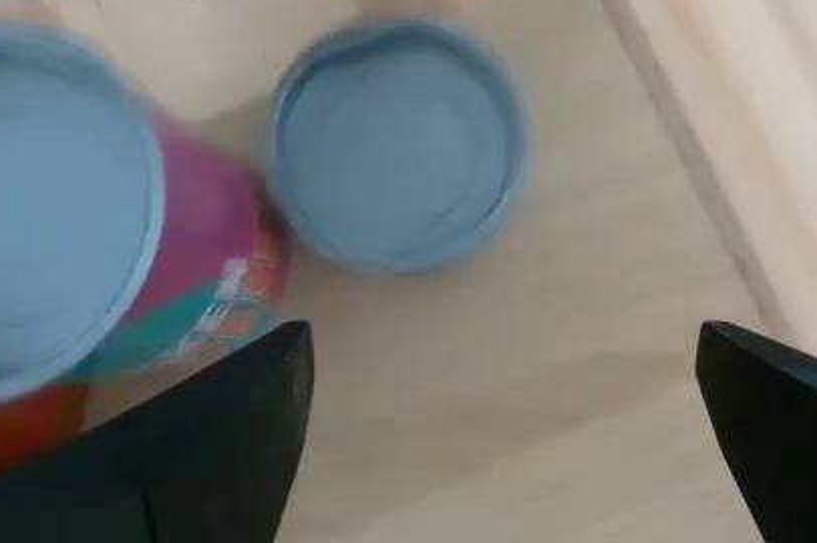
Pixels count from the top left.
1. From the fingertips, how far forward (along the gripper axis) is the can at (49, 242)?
1.2 cm
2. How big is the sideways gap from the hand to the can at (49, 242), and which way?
left: 8.2 cm
